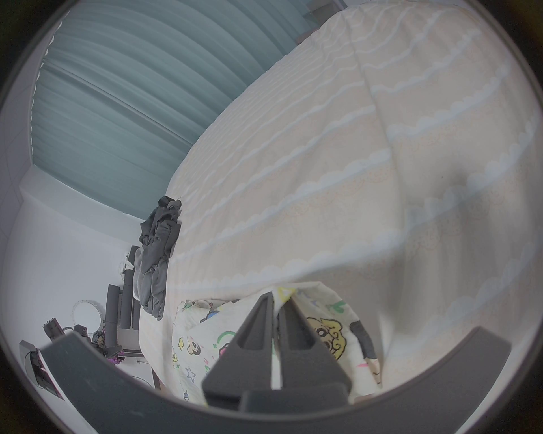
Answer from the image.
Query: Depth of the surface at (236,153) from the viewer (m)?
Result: I'd say 0.345 m.
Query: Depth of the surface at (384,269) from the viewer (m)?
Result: I'd say 0.089 m.
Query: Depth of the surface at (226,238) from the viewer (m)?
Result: I'd say 0.231 m.
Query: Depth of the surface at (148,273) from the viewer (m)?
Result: I'd say 0.365 m.
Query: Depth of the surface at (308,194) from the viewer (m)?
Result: I'd say 0.158 m.
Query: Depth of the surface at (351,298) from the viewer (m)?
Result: I'd say 0.096 m.
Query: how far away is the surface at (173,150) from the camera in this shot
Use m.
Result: Close to 1.284 m.
